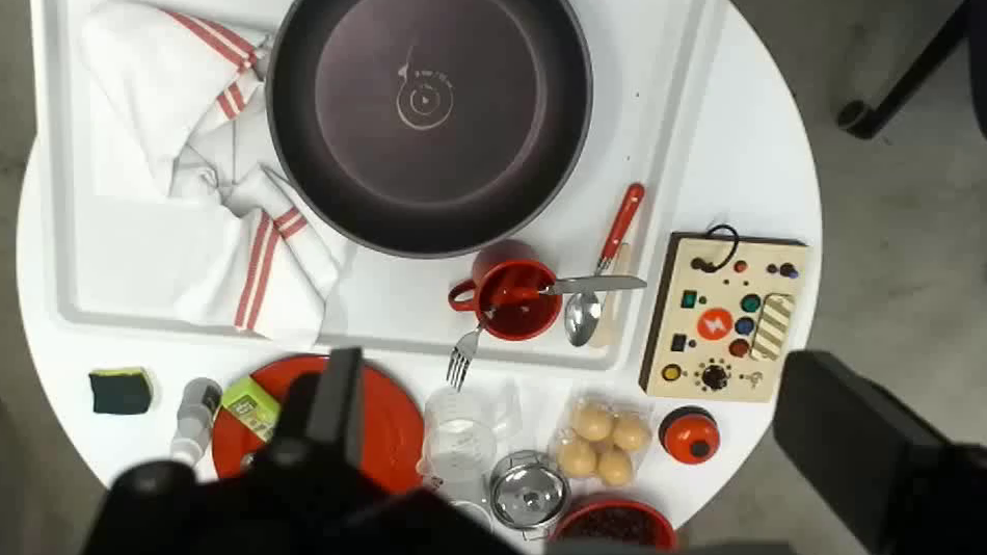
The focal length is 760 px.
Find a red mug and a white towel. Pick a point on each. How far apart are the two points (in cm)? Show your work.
Red mug: at (508, 267), depth ~ 78.3 cm
White towel: at (170, 61), depth ~ 71.3 cm
Offset across the image ~ 37.5 cm
Depth offset = 78.3 - 71.3 = 7.0 cm
Total distance = sqrt(offset across the image**2 + depth offset**2) = sqrt(37.5**2 + 7.0**2) = 38.1 cm
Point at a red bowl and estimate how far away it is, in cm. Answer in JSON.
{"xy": [610, 501], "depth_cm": 90.9}
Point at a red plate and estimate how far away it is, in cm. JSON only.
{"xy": [393, 420], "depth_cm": 89.2}
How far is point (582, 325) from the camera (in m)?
0.83
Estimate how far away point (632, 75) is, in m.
0.77
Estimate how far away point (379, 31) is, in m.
0.74
